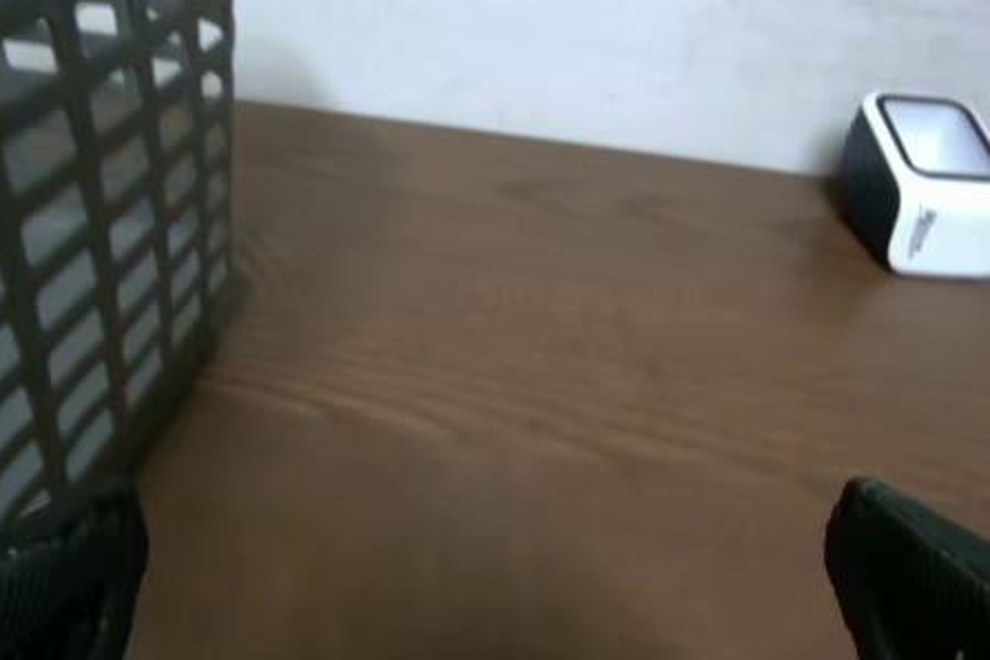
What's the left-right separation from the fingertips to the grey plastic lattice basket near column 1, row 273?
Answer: 0.121 metres to the left.
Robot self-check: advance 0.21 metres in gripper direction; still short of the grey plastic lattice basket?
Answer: No.
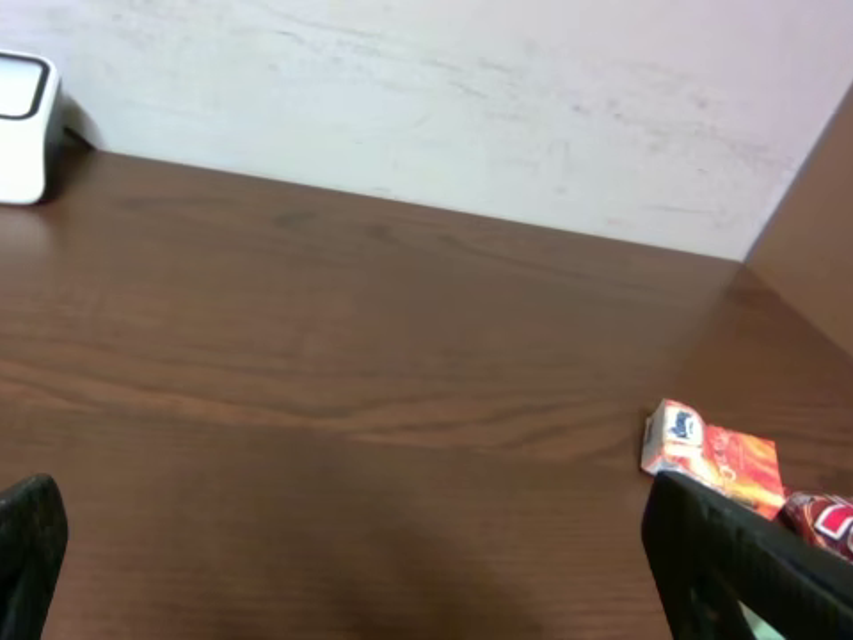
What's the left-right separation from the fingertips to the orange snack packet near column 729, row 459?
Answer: 0.231 metres to the right.
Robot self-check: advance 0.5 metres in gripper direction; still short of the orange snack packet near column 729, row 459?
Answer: No.
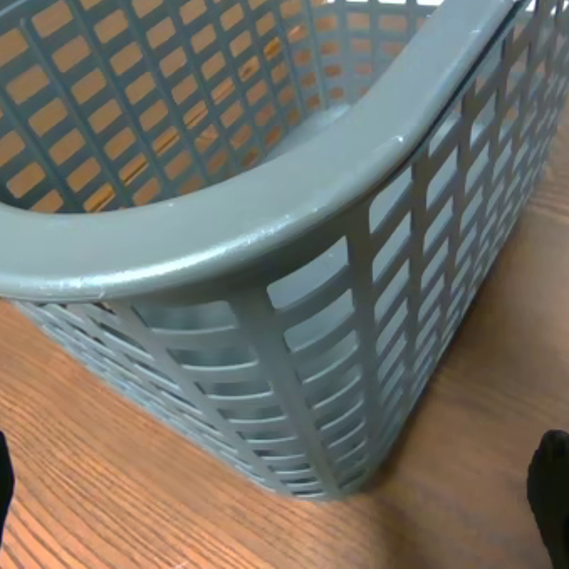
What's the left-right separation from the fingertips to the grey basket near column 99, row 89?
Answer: 0.114 metres to the left.
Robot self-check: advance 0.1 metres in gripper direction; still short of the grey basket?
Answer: Yes.
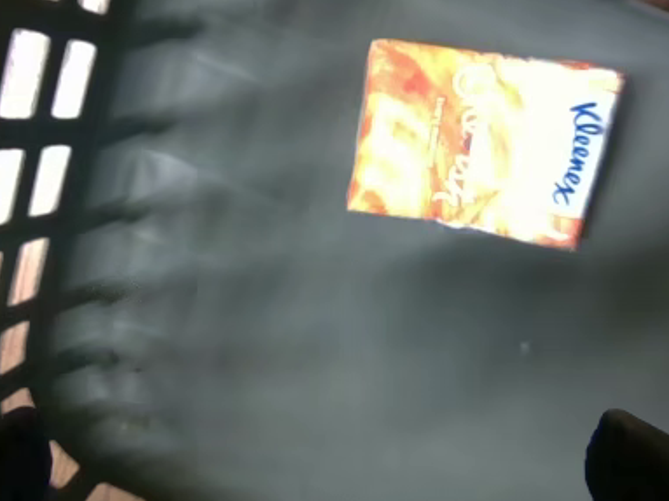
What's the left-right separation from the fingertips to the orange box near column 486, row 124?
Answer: 0.051 metres to the right.
